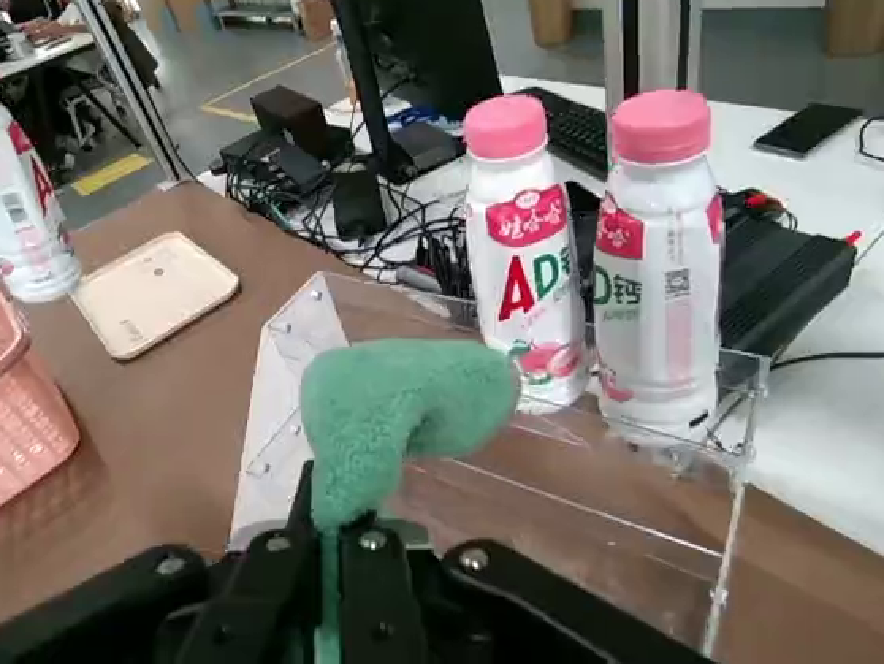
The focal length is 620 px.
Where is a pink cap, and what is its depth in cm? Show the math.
Position in the image: (506, 125)
Opposite edges: (464, 127), (545, 127)
Span in the image = 545 - 464 = 81 px
True span: about 3.9 cm
Depth = focal length * true span / span in the image = 620 * 3.9 / 81 = 29.9 cm
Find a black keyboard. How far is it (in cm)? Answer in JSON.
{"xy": [575, 124], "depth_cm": 112.5}
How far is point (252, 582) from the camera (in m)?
0.100
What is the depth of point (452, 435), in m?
0.159
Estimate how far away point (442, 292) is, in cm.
79.8
